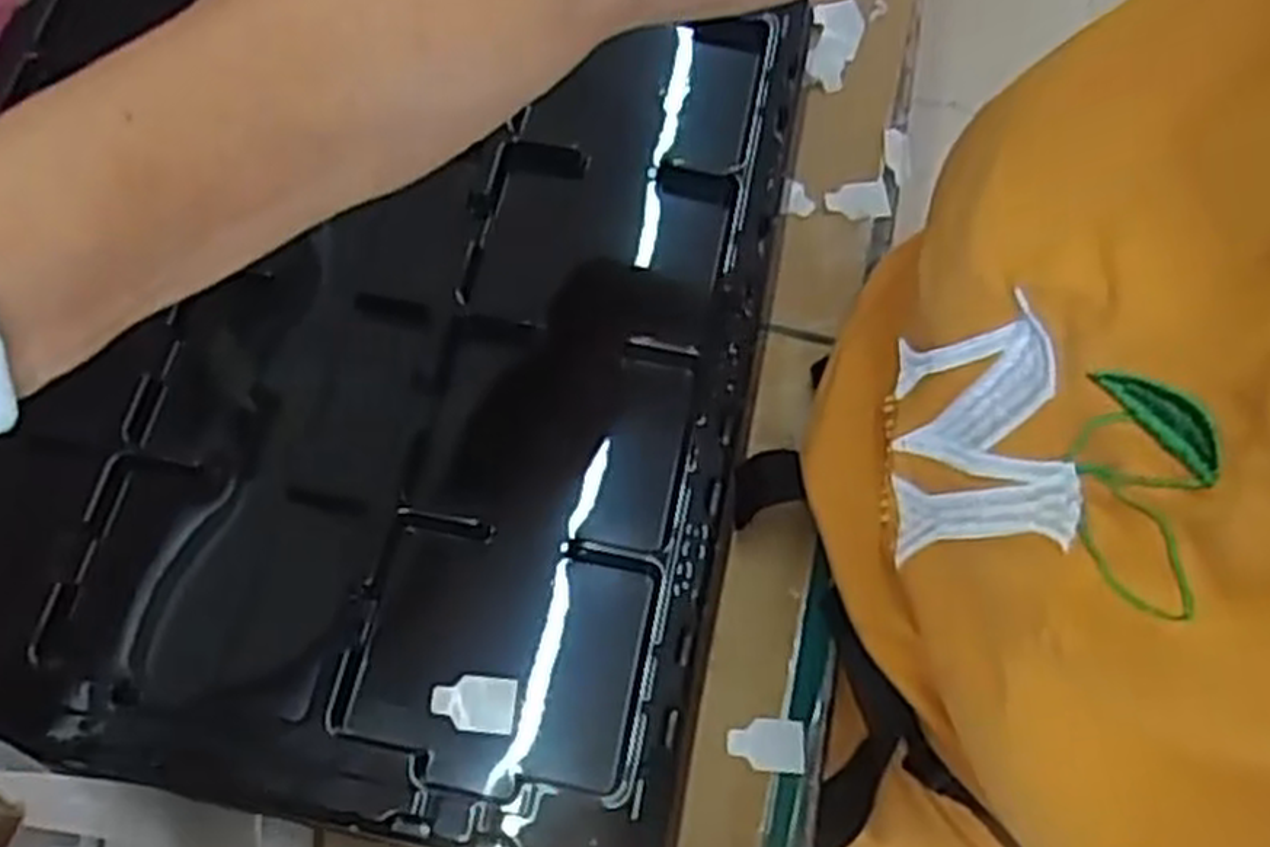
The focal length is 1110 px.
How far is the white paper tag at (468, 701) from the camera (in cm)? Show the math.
Edges: (429, 705), (517, 705)
True size ≈ 3.0 cm
Size in the image = 517 − 429 = 88 px
Depth = focal length × true size ÷ size in the image = 1110 × 3.0 ÷ 88 = 37.8 cm
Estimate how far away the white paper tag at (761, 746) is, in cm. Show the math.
Edges: (726, 746), (805, 746)
True size ≈ 2.8 cm
Size in the image = 805 − 726 = 79 px
Depth = focal length × true size ÷ size in the image = 1110 × 2.8 ÷ 79 = 39.3 cm
